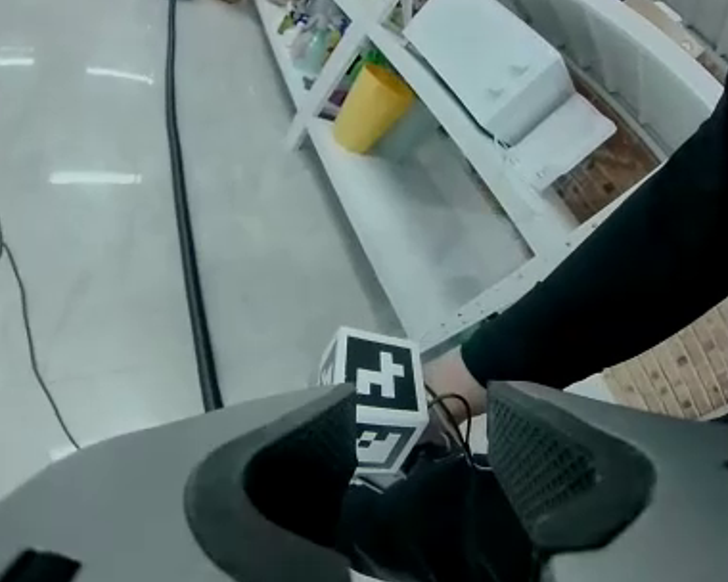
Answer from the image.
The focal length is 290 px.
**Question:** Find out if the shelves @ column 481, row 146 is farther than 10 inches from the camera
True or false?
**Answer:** True

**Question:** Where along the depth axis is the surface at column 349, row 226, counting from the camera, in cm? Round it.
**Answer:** About 110 centimeters

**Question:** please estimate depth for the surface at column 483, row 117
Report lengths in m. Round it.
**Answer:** About 0.57 meters

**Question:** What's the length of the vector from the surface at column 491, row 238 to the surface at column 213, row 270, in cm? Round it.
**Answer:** About 116 centimeters

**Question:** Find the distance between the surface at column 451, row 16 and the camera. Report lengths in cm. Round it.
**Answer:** About 55 centimeters

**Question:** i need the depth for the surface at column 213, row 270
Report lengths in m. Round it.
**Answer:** About 0.75 meters

